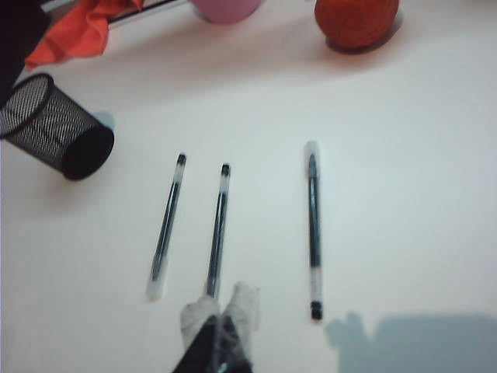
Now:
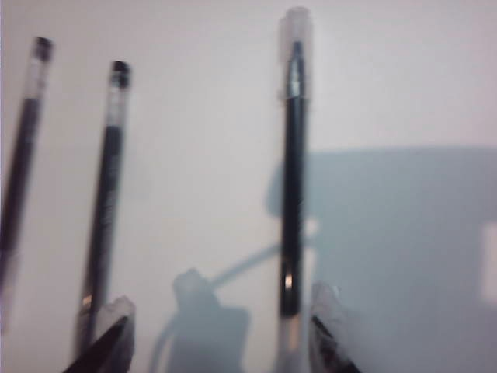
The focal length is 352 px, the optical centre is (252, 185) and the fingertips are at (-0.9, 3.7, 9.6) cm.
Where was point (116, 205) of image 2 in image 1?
[224, 229]
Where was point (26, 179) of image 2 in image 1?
[172, 221]
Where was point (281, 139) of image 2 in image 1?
[306, 196]
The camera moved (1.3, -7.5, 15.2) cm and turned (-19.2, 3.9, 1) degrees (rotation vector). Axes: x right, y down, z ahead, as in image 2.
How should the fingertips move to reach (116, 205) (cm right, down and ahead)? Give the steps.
Same point in image 1: (224, 229)
Lens distortion: small
With the camera's turn undone = (224, 229) rotated by (19.2, -3.9, -1) degrees = (199, 110)
Shift in y = 110 - 205 = -95 px
Pixels from centre = 110 - 185 = -75 px
Depth = (focal length × move down - pixels from centre × move ahead) / shift = (352 × (-7.5) - (-75) × 15.2) / (-95) = (-2640 - (-1140)) / (-95) = -1500 / (-95) = 15.8 cm
Right of the camera = (x - centre x) × depth / focal length = (116 - 252) × 15.8 / 352 = -6.1 cm
Down from the camera = (y - centre y) × depth / focal length = (205 - 185) × 15.8 / 352 = 0.9 cm
From the fingertips = (right, down, depth) - fingertips = (-6.1, 0.9, 15.8) - (-0.9, 3.7, 9.6) = (-5.2, -2.8, 6.2) cm
Between the fingers? no
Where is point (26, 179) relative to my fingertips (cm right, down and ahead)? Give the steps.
Same point in image 1: (172, 221)
Lens distortion: small
With the camera's turn undone = (172, 221) rotated by (19.2, -3.9, -1) degrees = (144, 103)
Shift in x = 144 - 26 = 118 px
Pixels from centre = 144 - 252 = -108 px
Depth = (focal length × move right - pixels from centre × move ahead) / shift = (352 × 1.3 - (-108) × 15.2) / 118 = (457.6 - (-1641.6)) / 118 = 2099.2 / 118 = 17.8 cm
Right of the camera = (x - centre x) × depth / focal length = (26 - 252) × 17.8 / 352 = -11.4 cm
Down from the camera = (y - centre y) × depth / focal length = (179 - 185) × 17.8 / 352 = -0.3 cm
From the fingertips = (right, down, depth) - fingertips = (-11.4, -0.3, 17.8) - (-0.9, 3.7, 9.6) = (-10.5, -4.0, 8.2) cm
Between the fingers? no
